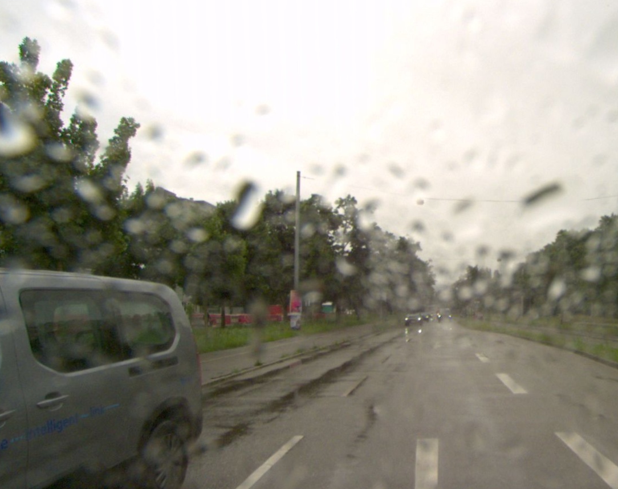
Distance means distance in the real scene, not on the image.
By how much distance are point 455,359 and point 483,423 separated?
994cm

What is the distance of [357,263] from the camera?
51.6 metres

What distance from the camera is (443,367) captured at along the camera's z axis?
1390 cm

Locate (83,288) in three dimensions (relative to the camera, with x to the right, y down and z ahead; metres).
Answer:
(-20.66, 4.64, 56.08)

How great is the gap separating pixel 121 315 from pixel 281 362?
42.8ft

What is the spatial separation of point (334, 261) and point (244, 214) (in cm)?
802

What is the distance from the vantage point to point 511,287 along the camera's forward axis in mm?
70720

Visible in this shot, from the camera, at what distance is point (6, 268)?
22.1 m

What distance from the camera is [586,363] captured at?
13.5 meters

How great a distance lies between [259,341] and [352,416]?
1771 centimetres

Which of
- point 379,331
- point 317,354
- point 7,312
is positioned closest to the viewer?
point 7,312

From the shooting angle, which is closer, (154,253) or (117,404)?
(117,404)

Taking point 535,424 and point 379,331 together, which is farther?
point 379,331

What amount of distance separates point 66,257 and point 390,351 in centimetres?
1132

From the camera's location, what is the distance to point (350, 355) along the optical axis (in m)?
19.7

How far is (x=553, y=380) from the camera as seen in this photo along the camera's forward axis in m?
10.5

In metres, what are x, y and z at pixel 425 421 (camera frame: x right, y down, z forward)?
(1.70, 2.57, 7.16)

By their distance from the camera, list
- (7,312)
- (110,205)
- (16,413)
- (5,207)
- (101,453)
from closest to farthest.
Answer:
(16,413), (7,312), (101,453), (5,207), (110,205)

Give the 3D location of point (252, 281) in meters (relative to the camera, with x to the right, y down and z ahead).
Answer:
(-3.91, 3.05, 42.50)

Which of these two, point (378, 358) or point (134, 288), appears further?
point (134, 288)

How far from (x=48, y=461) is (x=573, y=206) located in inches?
1340

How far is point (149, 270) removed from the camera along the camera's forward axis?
31.2 meters

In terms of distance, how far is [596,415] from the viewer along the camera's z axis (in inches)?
268
